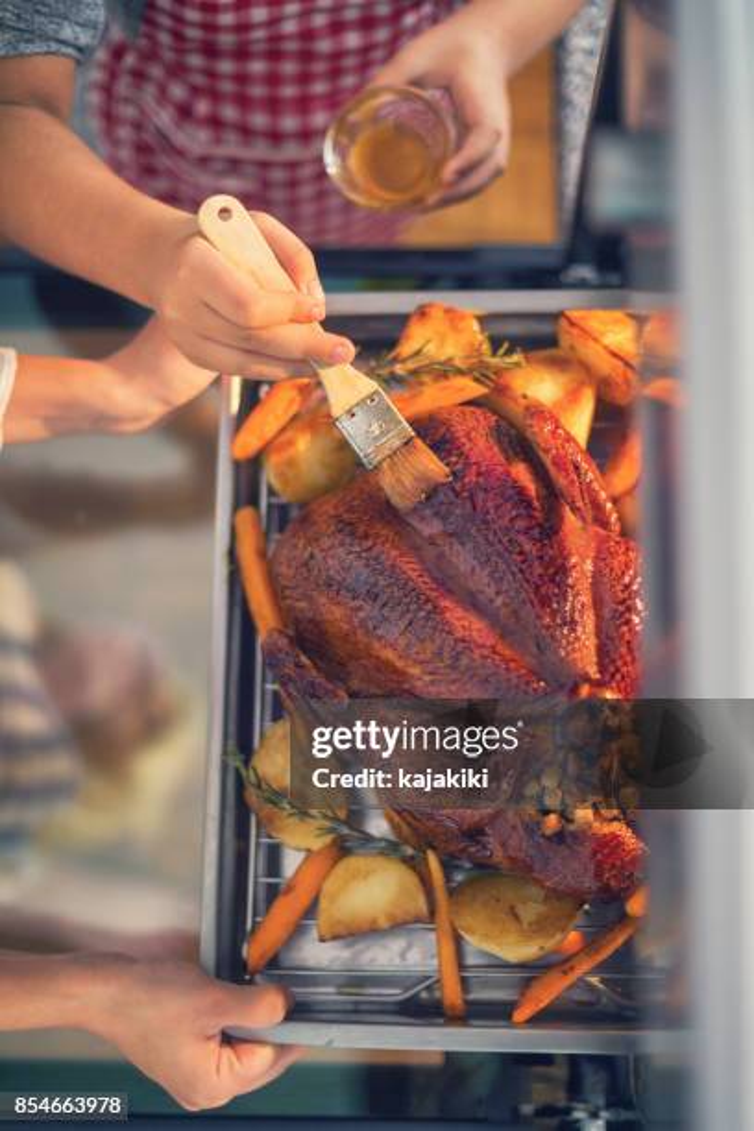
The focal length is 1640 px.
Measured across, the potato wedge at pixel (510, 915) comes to 4.5 cm.
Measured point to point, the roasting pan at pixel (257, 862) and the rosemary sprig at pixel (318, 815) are 7.4 cm apart.
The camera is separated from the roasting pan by 92.0 cm.
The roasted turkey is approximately 25.9 cm in width.
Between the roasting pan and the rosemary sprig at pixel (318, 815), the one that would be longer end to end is the roasting pan.
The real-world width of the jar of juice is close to 7.4 cm.
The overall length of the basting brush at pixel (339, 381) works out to 18.6 cm.
